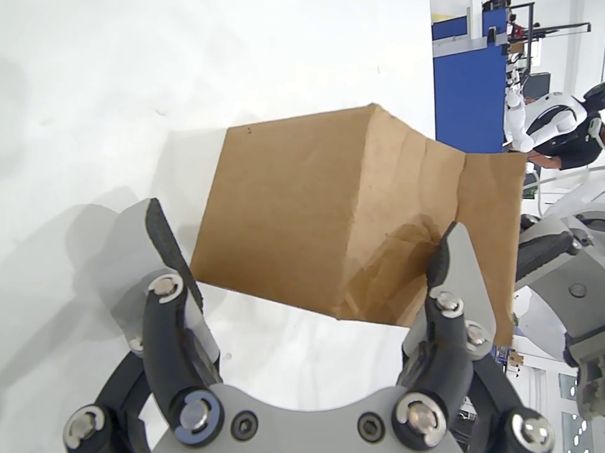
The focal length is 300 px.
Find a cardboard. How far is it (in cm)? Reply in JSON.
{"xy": [329, 212], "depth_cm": 10.9}
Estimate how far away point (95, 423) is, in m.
0.067
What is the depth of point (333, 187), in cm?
11.1
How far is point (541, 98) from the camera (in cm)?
198.8
